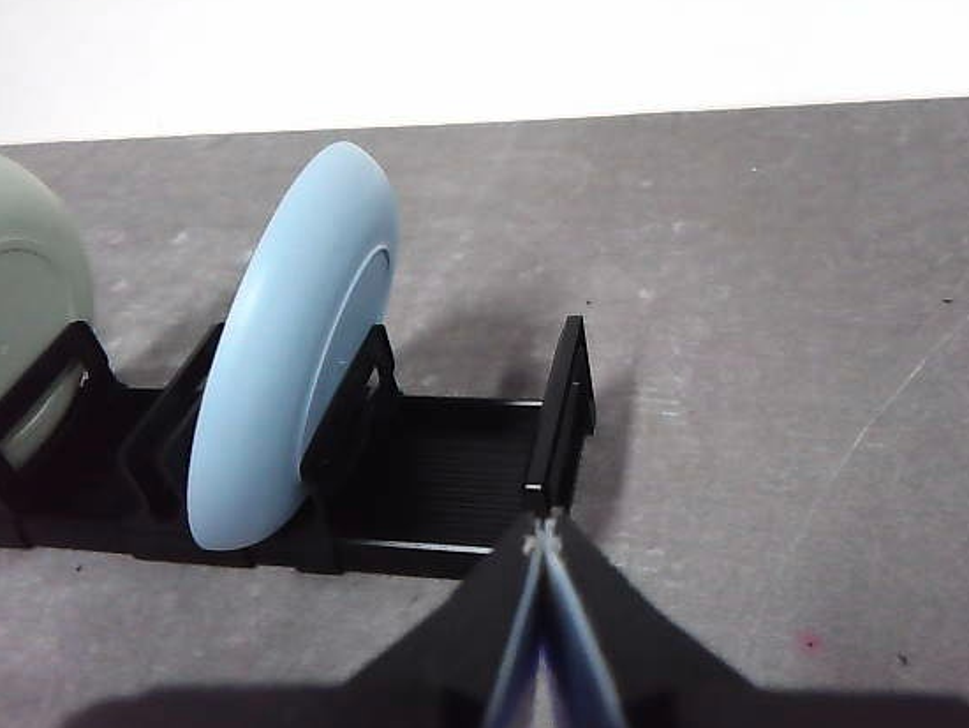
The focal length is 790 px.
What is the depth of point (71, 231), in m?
0.451
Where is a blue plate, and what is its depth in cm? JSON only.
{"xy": [312, 293], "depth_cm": 30.1}
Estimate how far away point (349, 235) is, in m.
0.321
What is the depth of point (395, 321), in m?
0.557
